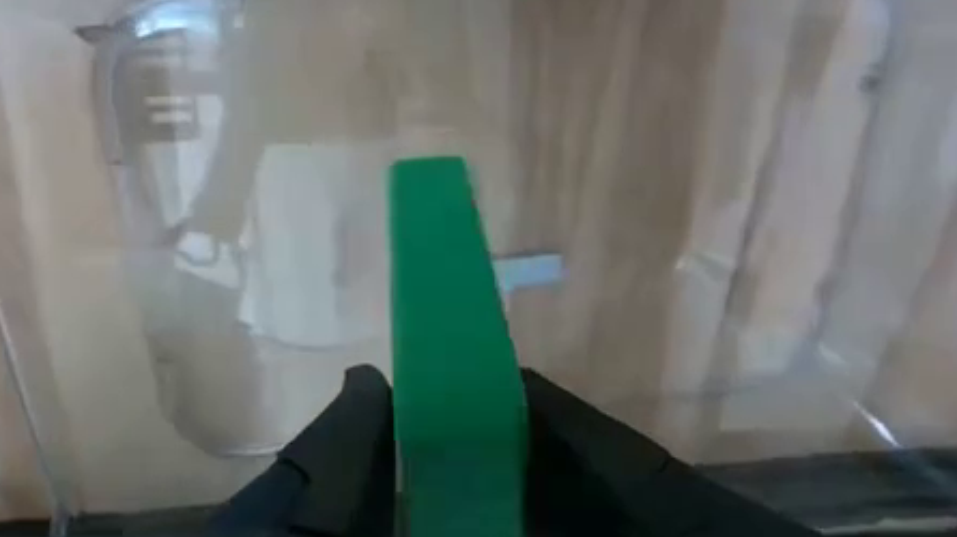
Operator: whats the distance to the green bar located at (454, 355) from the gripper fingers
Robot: roughly 0.7 in
